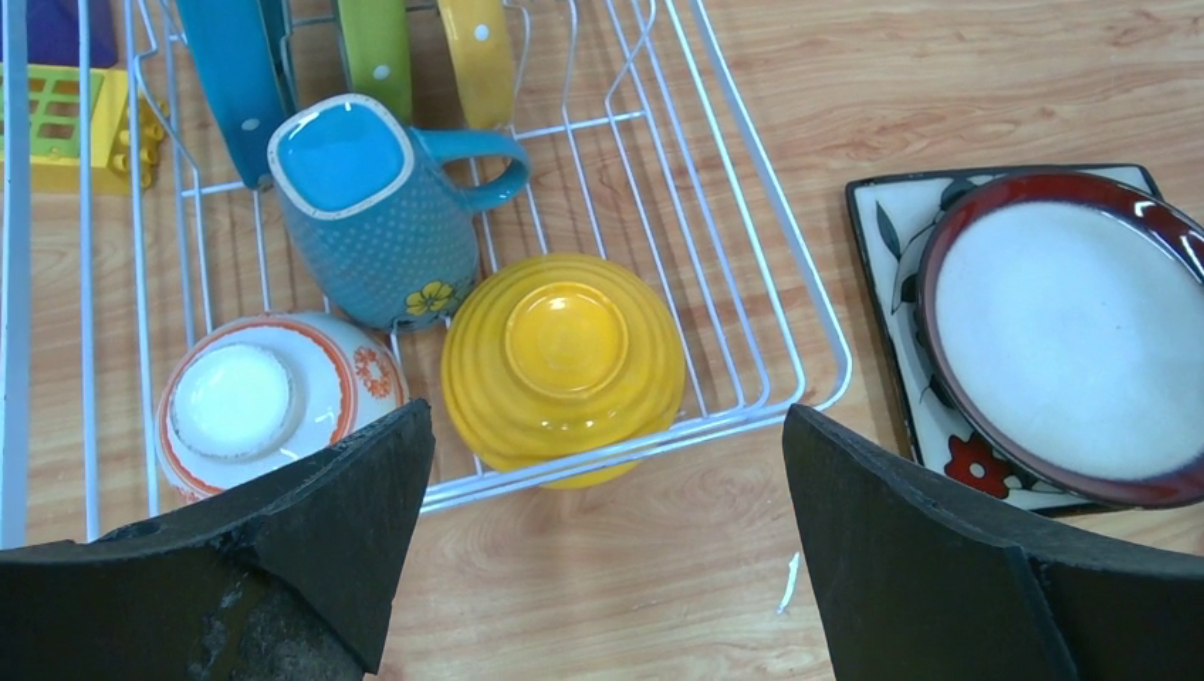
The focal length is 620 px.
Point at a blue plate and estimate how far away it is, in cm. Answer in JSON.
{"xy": [232, 48], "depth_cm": 22.8}
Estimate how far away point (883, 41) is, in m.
0.444
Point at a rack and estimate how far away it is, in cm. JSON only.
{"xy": [653, 195], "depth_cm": 38.9}
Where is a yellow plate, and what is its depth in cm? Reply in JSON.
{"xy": [474, 43], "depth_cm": 24.8}
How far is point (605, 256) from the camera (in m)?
0.357
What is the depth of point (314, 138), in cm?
23.3
